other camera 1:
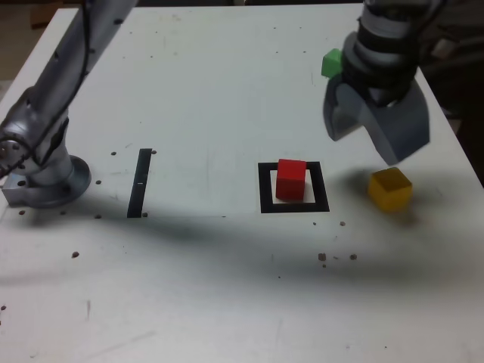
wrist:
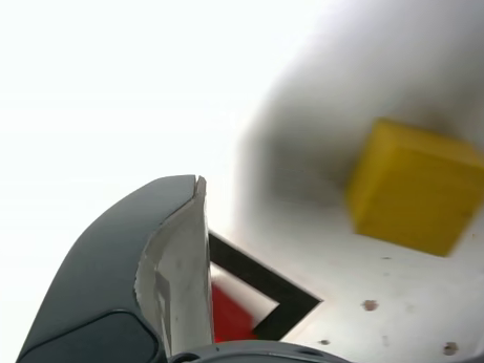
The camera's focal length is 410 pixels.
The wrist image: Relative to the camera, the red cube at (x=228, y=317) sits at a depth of 23 cm.
